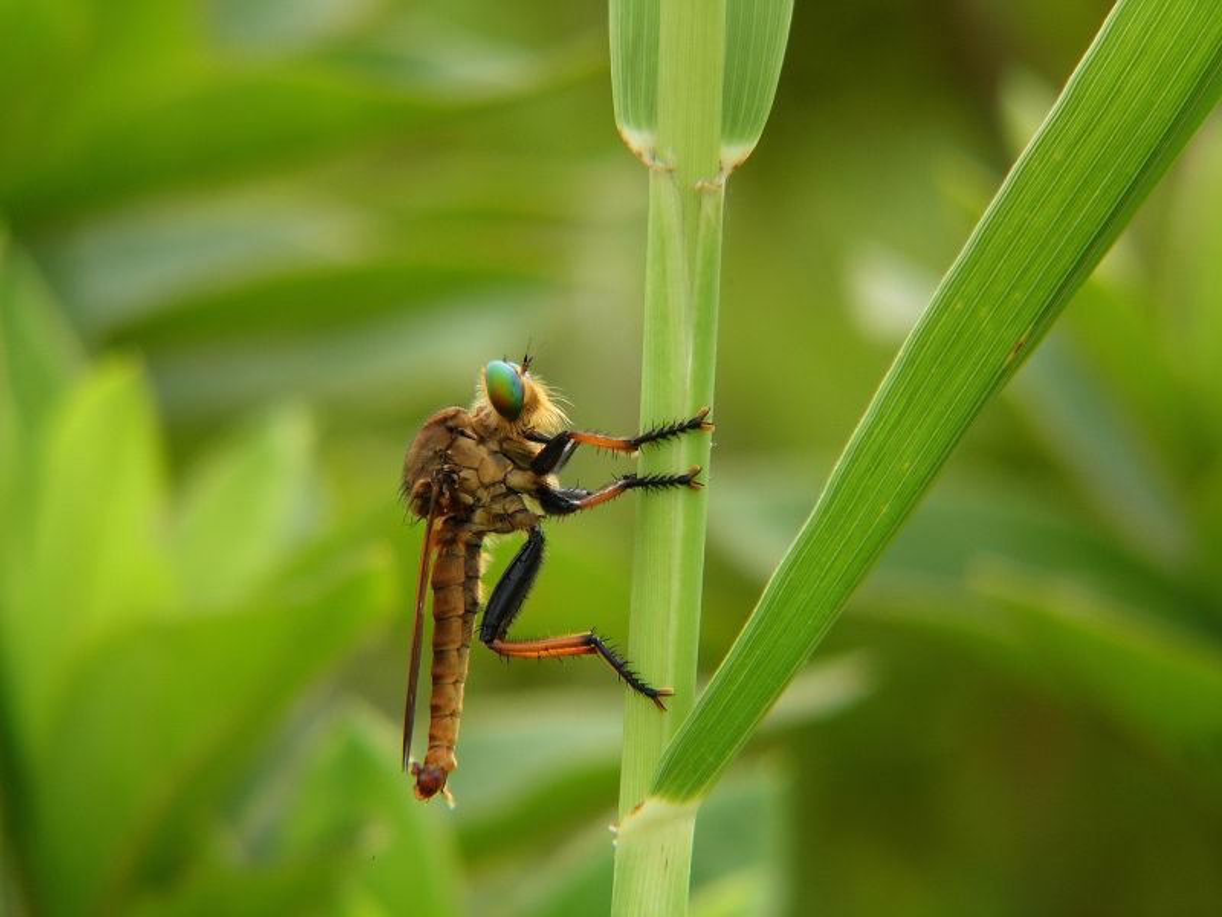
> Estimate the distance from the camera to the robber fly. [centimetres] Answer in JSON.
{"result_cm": 12.4}
